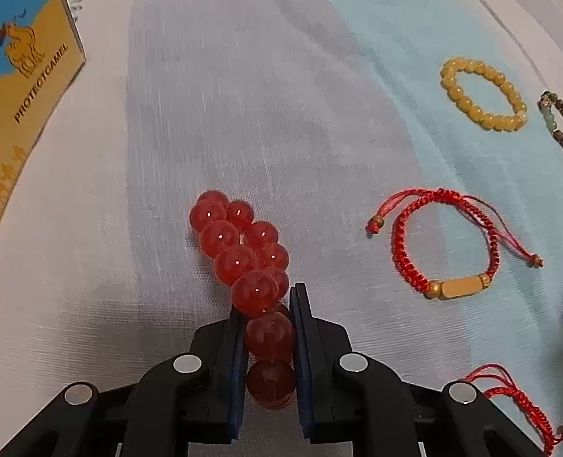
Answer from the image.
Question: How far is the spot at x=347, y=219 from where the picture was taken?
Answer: 16.0 cm

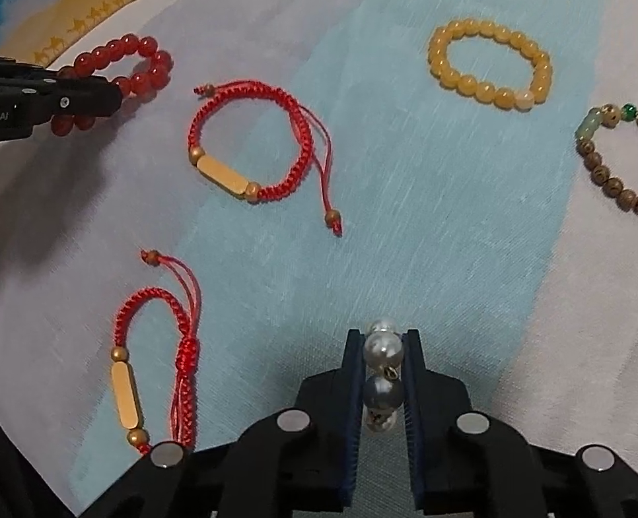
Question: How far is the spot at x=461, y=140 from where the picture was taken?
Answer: 16.6 cm

